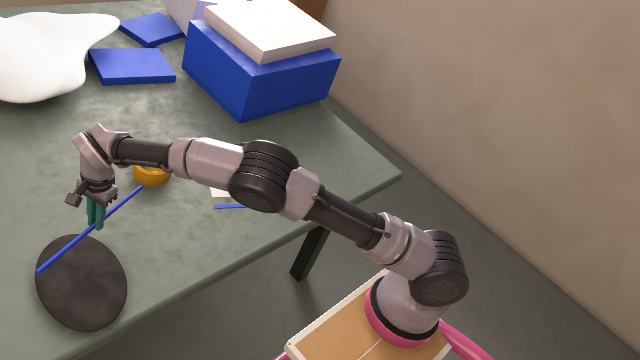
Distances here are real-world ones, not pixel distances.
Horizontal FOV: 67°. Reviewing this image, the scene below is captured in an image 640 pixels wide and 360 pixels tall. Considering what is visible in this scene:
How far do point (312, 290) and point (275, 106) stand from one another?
95.4cm

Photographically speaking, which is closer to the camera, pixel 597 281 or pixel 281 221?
pixel 281 221

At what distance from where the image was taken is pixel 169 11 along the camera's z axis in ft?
7.473

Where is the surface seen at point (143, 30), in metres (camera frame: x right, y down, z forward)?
(-0.768, -0.651, 2.106)

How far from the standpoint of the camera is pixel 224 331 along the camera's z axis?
2089mm

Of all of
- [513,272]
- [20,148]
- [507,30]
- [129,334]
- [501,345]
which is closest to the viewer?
[20,148]

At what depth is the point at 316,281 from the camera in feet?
8.040

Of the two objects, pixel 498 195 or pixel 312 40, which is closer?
pixel 312 40

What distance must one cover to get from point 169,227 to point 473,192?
2349 mm

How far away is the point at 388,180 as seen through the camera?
195.6cm

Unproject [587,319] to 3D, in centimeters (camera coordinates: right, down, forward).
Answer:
(161.4, 84.2, 292.0)

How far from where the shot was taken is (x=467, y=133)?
315.1cm

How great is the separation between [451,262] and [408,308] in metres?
0.144

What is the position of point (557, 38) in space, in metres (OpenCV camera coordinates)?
(1.289, -0.768, 2.626)

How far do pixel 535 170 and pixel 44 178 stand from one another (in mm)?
2597

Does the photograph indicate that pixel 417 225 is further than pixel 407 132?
No

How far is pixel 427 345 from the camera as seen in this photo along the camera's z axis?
1.135m

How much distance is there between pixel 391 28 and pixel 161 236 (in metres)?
2.428

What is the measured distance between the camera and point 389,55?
3.363m

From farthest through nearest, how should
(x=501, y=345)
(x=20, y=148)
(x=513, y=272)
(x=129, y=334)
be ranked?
(x=513, y=272) > (x=501, y=345) > (x=129, y=334) > (x=20, y=148)

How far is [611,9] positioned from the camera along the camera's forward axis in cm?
242.3

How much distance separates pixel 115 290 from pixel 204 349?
90.3 cm

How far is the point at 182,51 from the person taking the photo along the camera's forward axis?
7.032 feet
